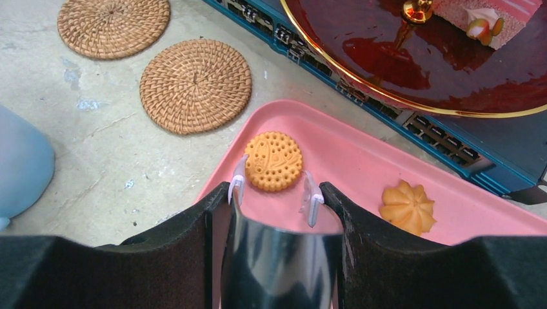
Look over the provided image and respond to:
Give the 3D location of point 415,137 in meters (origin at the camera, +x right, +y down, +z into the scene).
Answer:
(0.116, -0.019, 0.237)

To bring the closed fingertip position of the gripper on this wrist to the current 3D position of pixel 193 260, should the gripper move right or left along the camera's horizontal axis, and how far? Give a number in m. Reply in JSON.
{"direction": "left", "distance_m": 0.023}

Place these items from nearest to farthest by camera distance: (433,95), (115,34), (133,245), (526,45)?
(133,245)
(433,95)
(526,45)
(115,34)

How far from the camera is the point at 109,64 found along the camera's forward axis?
260 mm

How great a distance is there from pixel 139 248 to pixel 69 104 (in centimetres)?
24.7

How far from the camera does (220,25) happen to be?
280mm

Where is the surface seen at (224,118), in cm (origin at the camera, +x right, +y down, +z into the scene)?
(-4.6, -3.4, 23.8)

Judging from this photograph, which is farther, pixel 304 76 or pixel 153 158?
pixel 304 76

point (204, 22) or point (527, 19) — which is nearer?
point (527, 19)

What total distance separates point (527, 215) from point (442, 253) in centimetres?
23.6

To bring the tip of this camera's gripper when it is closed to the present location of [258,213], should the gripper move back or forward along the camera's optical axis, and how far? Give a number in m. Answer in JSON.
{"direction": "forward", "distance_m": 0.065}

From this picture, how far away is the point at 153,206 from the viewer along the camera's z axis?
21.6cm

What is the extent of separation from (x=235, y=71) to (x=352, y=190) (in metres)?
0.146

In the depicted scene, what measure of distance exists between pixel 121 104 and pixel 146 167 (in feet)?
0.216

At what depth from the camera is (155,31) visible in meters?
0.269

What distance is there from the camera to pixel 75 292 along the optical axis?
3.9 centimetres

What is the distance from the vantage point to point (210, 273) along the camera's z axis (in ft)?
0.324

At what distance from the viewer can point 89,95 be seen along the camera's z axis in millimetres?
248

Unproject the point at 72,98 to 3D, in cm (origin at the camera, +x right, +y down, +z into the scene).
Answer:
(-18.3, -5.4, 24.6)

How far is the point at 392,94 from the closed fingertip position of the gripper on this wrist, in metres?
0.083

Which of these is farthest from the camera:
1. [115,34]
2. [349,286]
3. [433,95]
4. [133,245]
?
[115,34]

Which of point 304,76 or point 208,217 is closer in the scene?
point 208,217

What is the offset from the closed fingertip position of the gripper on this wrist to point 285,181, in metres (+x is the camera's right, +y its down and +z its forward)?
(0.007, 0.002, 0.063)

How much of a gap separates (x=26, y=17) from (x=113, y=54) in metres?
0.106

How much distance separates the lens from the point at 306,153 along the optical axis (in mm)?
232

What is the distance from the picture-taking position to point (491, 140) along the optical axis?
0.652ft
